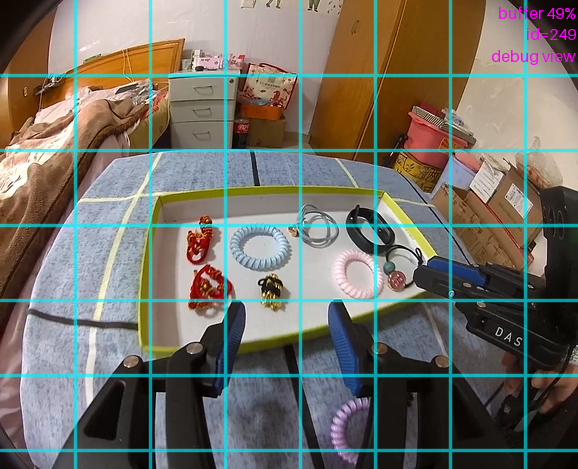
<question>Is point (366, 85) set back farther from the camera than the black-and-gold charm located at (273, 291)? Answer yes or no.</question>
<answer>yes</answer>
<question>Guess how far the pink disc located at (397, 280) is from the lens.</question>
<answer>20.1 centimetres</answer>
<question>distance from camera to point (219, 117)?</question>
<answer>107.4 centimetres</answer>
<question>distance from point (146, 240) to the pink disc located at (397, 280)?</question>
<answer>23.1 centimetres</answer>
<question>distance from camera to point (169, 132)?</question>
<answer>108.4 centimetres</answer>
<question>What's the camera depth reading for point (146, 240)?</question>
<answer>15.0 centimetres</answer>
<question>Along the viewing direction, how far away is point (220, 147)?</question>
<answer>122.5 centimetres</answer>
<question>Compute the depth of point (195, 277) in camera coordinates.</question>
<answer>16.1 centimetres</answer>
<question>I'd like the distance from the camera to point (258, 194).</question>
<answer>22.7 centimetres</answer>
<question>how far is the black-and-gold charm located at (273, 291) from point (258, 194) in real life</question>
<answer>10.9 centimetres</answer>
